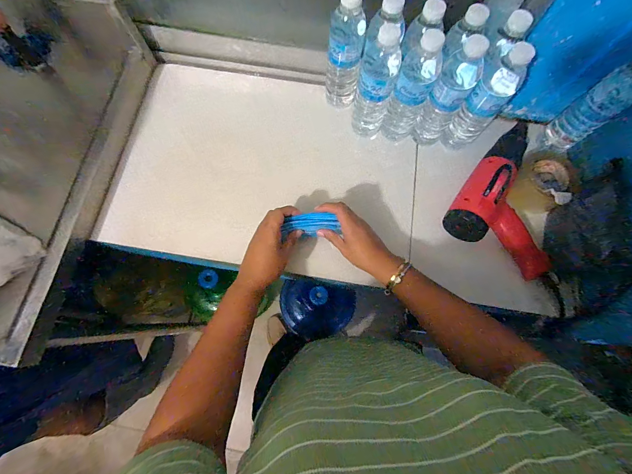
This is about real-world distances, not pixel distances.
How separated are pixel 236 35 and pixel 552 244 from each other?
718 mm

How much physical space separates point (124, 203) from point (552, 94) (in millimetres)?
844

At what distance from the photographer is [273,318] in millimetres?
1248

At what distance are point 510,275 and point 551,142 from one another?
302 millimetres

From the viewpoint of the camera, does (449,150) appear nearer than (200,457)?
No

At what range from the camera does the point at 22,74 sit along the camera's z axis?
0.56 meters

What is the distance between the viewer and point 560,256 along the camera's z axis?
51.6 centimetres

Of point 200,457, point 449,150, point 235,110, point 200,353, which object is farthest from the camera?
point 235,110

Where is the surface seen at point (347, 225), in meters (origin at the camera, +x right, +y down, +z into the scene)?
(0.049, -0.018, 0.450)

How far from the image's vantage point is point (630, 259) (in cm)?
42.7

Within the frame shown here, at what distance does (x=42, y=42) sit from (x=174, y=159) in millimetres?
330

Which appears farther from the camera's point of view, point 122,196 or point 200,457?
point 122,196

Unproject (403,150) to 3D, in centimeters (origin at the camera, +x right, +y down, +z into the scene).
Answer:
(18.2, -17.9, 60.0)

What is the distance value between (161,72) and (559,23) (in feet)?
2.39

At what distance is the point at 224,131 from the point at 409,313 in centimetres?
54.2

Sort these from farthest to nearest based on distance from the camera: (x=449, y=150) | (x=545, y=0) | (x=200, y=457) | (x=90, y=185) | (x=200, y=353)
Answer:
(x=449, y=150) → (x=90, y=185) → (x=545, y=0) → (x=200, y=353) → (x=200, y=457)

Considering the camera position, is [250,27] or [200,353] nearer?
[200,353]

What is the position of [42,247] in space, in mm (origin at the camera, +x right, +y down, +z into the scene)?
(-455, 18, 481)

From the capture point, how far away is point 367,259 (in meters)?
0.45

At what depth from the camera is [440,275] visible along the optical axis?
55.8 cm

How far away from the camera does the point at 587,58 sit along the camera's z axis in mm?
472

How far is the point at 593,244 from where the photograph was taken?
1.514ft

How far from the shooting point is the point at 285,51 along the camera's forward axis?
0.58m
